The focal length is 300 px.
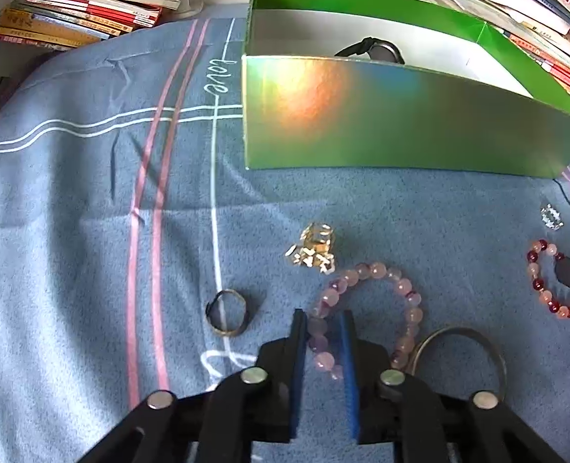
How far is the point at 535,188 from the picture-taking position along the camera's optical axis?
185mm

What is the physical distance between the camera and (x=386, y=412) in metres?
0.064

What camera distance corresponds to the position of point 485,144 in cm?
16.1

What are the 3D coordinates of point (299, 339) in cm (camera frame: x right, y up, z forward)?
(0.4, -3.7, 9.9)

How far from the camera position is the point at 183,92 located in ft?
0.725

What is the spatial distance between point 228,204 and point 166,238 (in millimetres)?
38

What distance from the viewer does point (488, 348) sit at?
12.0 cm

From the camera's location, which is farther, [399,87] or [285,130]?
[285,130]

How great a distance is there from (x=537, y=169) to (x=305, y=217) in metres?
0.202

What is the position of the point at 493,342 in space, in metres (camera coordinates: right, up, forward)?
(0.106, -0.058, 0.121)

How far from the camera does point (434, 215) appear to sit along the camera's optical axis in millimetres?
164

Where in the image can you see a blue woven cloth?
(49, 235)

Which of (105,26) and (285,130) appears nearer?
(285,130)

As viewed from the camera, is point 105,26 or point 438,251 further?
point 105,26

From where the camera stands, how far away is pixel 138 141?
0.616 feet

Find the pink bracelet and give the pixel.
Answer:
(372, 304)

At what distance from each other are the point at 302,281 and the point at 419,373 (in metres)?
0.070

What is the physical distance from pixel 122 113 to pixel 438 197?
24.3cm

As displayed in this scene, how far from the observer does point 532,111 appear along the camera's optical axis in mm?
132
